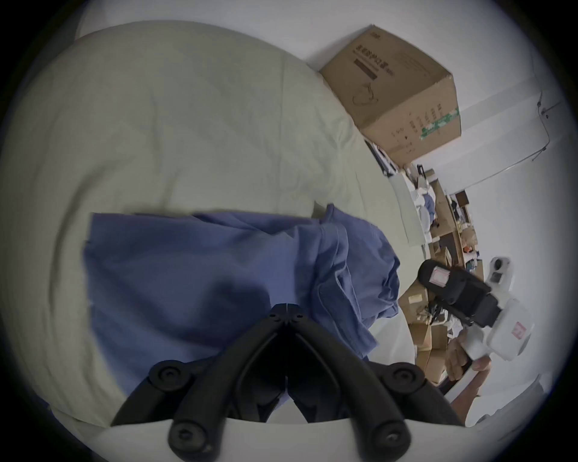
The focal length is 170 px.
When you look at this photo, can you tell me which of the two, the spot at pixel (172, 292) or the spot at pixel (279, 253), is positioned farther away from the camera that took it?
the spot at pixel (279, 253)

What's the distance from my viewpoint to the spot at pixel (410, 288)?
84.6cm

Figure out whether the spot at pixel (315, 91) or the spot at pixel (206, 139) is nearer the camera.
the spot at pixel (206, 139)

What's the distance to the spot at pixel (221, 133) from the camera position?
18.1cm

